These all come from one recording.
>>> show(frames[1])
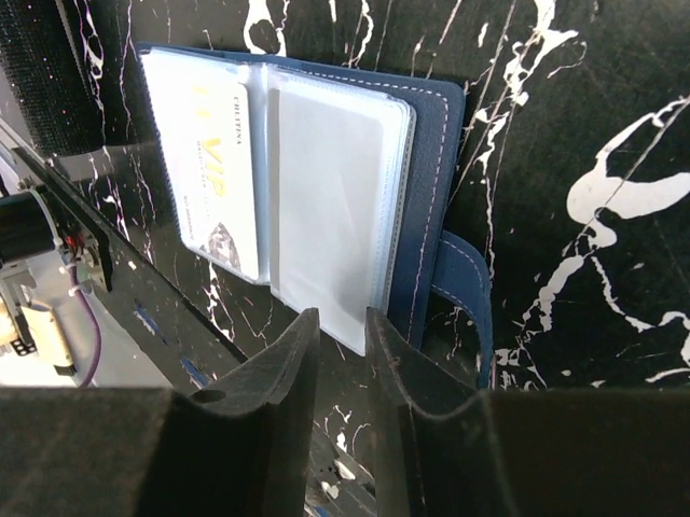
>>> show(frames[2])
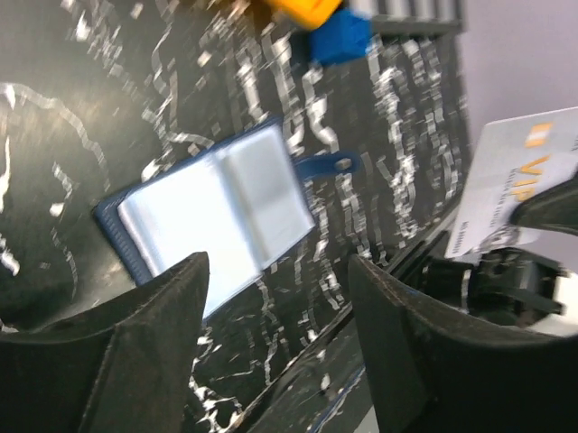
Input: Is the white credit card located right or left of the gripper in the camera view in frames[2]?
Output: right
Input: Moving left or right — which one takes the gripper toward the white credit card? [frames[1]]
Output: left
